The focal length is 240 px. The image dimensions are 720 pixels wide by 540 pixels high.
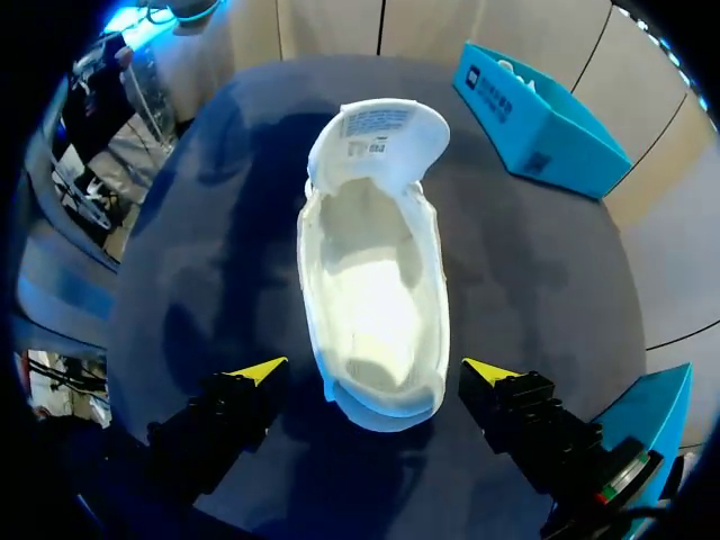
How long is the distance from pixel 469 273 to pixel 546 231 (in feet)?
0.552

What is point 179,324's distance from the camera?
19.8 cm

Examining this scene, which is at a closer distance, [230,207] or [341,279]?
[341,279]

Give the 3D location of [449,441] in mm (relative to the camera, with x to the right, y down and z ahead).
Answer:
(71, 159, 181)

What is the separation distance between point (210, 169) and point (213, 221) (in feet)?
0.385

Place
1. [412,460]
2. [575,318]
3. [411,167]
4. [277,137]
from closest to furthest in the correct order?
1. [411,167]
2. [412,460]
3. [575,318]
4. [277,137]

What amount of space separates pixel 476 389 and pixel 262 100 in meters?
0.589

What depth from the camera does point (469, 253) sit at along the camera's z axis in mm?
255

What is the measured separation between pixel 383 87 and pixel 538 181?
37.5 cm

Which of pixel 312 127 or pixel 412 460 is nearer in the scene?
pixel 412 460

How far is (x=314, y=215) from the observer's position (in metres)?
0.129

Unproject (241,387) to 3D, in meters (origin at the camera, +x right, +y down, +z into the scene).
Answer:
(-0.048, 0.040, 0.069)

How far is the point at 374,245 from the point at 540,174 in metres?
0.329

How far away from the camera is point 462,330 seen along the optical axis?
22.3cm

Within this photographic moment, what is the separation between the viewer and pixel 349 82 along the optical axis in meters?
0.401

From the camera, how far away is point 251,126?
32.4cm

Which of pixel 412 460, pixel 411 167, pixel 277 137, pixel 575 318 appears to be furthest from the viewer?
pixel 277 137

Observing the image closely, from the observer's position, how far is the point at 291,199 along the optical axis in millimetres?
264

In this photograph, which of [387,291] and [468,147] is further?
[468,147]

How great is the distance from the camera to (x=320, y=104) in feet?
1.164

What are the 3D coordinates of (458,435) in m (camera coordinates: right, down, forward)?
(0.081, 0.155, 0.183)

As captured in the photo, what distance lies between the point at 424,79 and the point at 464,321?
593 millimetres

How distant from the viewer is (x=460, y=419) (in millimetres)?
190
